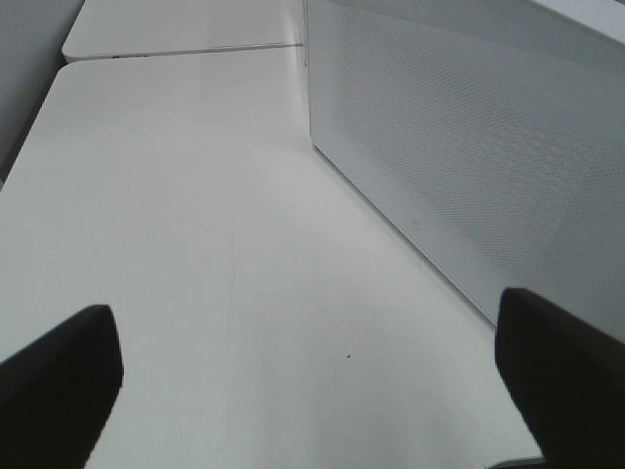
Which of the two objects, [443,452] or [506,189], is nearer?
[506,189]

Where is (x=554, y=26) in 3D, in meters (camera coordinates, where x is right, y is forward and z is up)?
(0.116, 0.231, 0.088)

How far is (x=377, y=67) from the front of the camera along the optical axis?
1.211 feet

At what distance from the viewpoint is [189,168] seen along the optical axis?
53.1 cm

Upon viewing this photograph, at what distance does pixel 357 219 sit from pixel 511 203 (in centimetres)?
18.4

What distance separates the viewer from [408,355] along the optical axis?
379 millimetres

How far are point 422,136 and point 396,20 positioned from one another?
83 millimetres

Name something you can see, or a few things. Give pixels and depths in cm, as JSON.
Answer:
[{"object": "plain white tabletop", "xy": [196, 245], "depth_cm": 45.9}]

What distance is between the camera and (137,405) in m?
0.361

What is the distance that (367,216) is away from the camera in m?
0.475

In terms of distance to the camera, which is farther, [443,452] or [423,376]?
[423,376]

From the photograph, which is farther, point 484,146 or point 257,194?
point 257,194

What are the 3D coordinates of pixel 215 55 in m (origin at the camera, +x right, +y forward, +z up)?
(-0.134, 0.682, 0.223)

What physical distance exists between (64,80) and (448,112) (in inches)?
21.63

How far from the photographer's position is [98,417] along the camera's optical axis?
109 mm

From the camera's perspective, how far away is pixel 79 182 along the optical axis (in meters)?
0.523

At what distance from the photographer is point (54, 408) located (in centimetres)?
9.3

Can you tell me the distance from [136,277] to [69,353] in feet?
1.174
